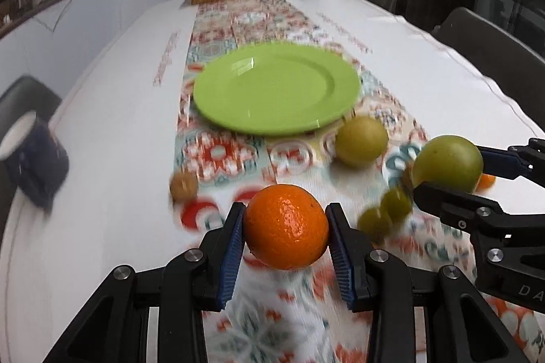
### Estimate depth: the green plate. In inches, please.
About 12.9 inches

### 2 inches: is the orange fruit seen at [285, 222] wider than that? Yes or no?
No

